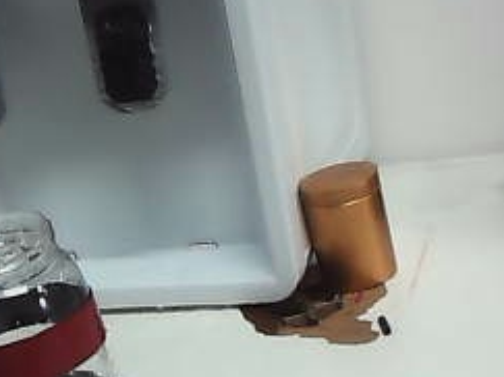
**Which side of the image would the copper cylinder move toward on its way to the bottle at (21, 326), the left or the right?
[A] right
[B] left**
B

**Moving the bottle so it sits at the copper cylinder: farther from the camera, or closer to the camera?
[A] closer
[B] farther**
B

**Is the copper cylinder too big across to fit between gripper fingers set to 3 centimeters?
[A] No
[B] Yes**
B

